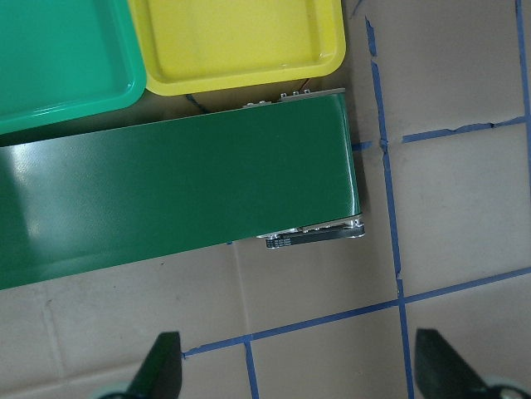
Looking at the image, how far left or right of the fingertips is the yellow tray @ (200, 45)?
Left: 3.9 in

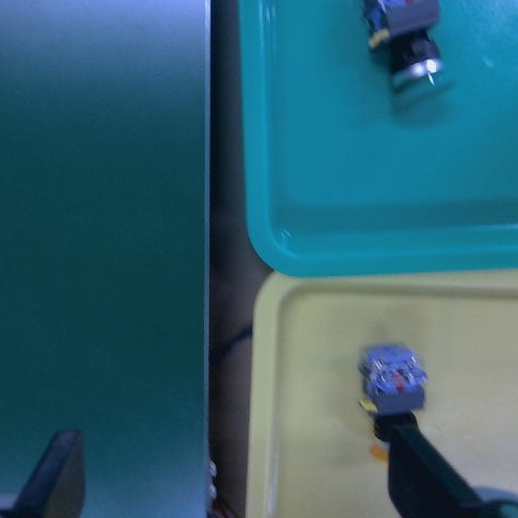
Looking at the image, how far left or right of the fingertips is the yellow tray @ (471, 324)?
Right: 7.0 in

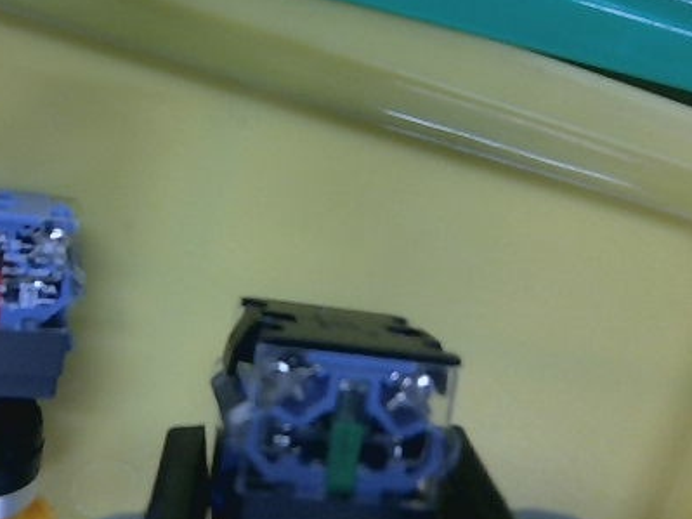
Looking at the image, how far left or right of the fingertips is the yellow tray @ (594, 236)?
Right: 3.2 in

